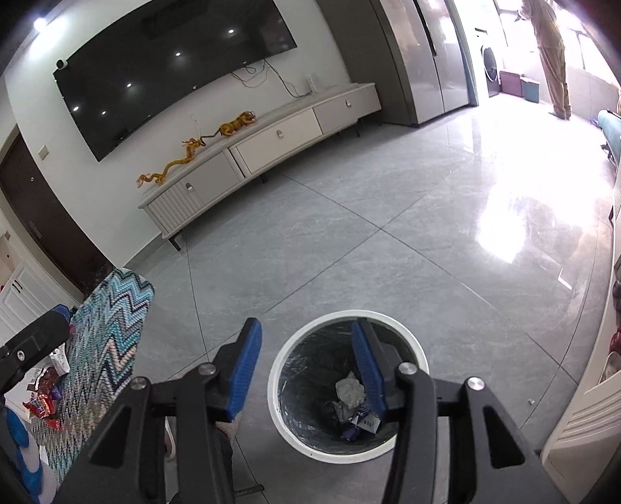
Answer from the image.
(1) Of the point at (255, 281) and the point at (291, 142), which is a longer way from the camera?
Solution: the point at (291, 142)
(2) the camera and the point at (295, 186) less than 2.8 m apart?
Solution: yes
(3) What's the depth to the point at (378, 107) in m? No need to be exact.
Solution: 1.6 m
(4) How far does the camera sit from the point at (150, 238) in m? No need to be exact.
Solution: 1.5 m
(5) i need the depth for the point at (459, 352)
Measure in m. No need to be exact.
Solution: 0.5 m
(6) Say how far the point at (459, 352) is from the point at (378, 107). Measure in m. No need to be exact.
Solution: 1.8 m
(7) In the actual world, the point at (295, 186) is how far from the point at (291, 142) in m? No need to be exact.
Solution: 0.3 m
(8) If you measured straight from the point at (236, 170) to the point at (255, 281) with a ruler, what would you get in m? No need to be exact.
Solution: 0.8 m
